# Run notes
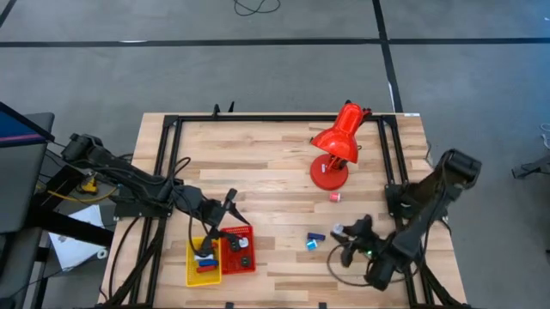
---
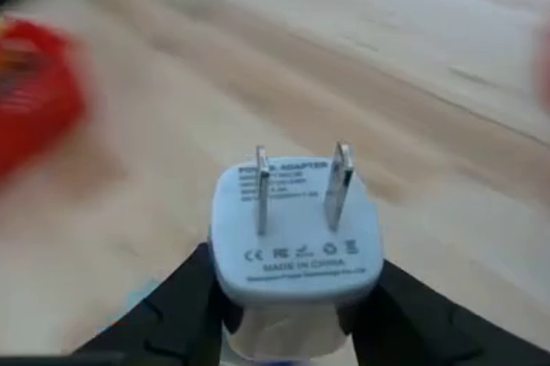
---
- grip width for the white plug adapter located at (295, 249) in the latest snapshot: 29 mm
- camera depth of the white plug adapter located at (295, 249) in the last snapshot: 78 mm
